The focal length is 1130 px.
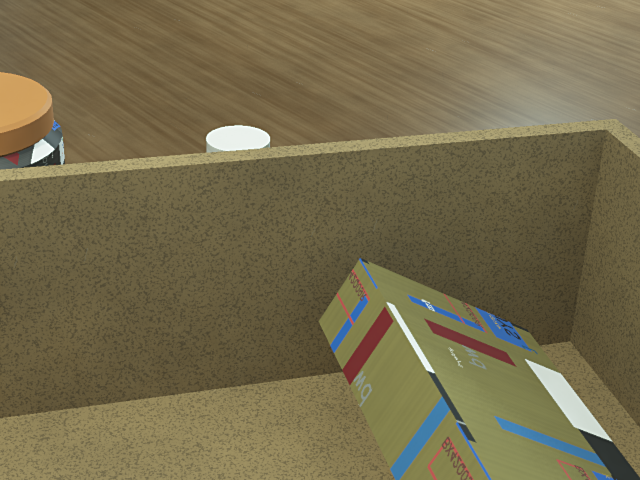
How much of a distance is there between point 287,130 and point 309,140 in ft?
0.073

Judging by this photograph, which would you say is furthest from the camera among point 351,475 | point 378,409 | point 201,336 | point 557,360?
point 557,360

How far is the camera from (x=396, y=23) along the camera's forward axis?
101.3 centimetres

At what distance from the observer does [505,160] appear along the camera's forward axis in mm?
511

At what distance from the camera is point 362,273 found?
0.478m

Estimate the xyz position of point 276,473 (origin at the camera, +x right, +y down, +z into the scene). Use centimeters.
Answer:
(-1.8, 9.9, 48.0)

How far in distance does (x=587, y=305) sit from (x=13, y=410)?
275mm

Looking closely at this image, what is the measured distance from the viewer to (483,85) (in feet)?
2.914

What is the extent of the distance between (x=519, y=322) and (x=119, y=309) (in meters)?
0.197

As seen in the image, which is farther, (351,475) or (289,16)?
(289,16)

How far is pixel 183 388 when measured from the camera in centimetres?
52.5

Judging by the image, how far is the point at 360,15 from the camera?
1030 mm

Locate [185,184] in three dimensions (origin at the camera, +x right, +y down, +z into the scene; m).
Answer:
(-0.056, -0.023, 0.474)

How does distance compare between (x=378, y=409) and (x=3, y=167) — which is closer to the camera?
(x=378, y=409)

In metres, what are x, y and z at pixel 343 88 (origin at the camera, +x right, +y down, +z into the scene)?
(0.018, -0.117, 0.873)

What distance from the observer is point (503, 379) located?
451 millimetres

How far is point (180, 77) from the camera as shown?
88.1 cm

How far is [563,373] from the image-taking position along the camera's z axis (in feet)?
1.805

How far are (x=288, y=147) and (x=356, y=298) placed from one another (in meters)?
0.072

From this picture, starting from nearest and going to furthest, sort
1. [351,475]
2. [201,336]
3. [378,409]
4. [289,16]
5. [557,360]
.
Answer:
1. [378,409]
2. [351,475]
3. [201,336]
4. [557,360]
5. [289,16]

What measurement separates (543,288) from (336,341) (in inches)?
5.10

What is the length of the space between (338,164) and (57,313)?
0.137m
